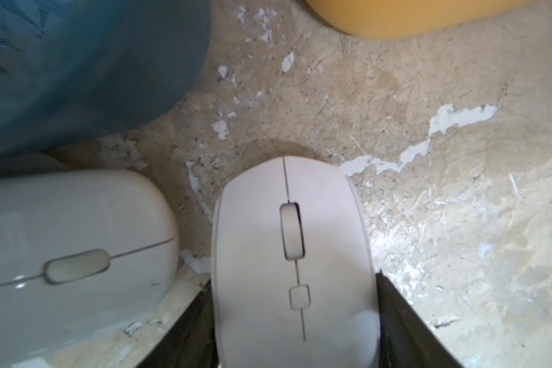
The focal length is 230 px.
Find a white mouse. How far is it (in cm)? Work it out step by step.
Pixel: (296, 305)
Edges: (212, 263), (371, 263)
Apparent size = 371 − 212 = 159 px
Real size ≈ 5.3 cm
Distance from the camera = focal length × real size / apparent size = 230 × 5.3 / 159 = 7.7 cm
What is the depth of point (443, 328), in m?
0.114
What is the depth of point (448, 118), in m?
0.109
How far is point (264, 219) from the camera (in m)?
0.080
